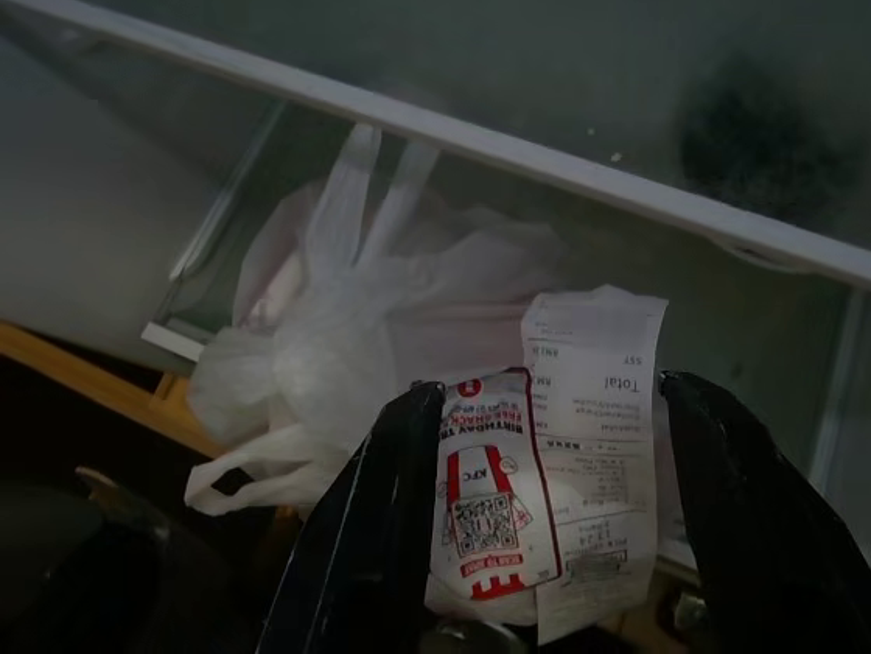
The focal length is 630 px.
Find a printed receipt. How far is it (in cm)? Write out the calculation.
Pixel: (588, 341)
Opposite edges: (594, 291), (594, 622)
Apparent size = 622 − 291 = 331 px
Actual size ≈ 14.9 cm
Distance = focal length × actual size / apparent size = 630 × 14.9 / 331 = 28.4 cm
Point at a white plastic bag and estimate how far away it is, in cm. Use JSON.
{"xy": [416, 295], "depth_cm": 28.8}
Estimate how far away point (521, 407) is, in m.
0.258
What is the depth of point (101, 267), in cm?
38.7
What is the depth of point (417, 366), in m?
0.260
